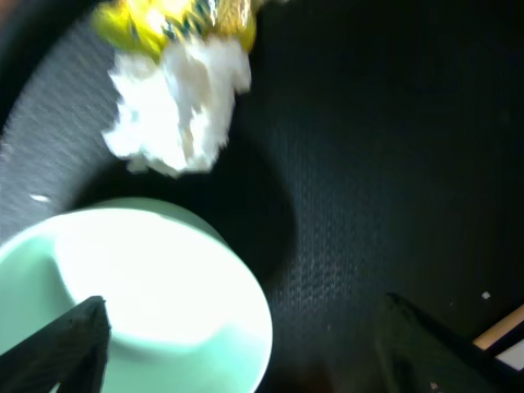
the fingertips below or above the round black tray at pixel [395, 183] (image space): below
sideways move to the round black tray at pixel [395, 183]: right: 79 millimetres
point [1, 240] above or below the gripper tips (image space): above
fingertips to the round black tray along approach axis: 100 millimetres
